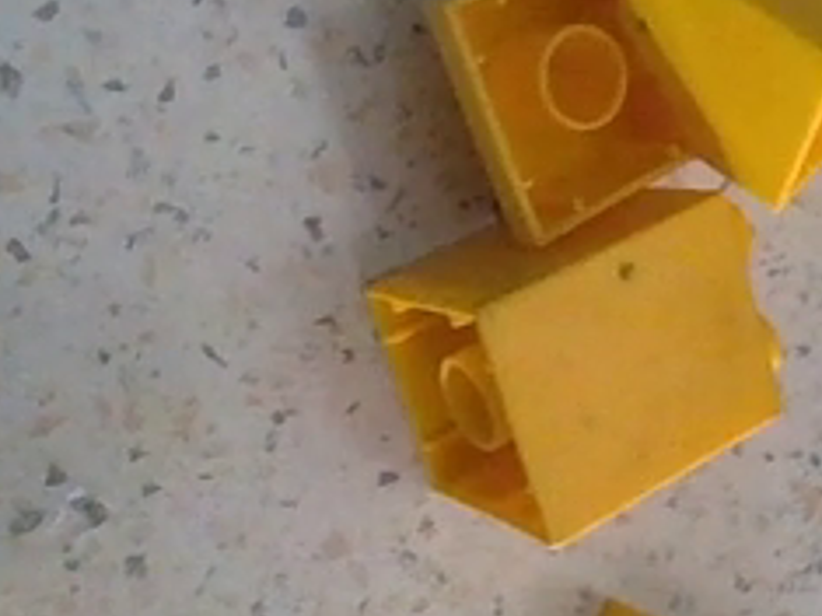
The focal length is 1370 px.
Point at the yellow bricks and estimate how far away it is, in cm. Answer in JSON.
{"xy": [617, 351], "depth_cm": 16.4}
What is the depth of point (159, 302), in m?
0.17
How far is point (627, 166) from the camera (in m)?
0.17
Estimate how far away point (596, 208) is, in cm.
16.9
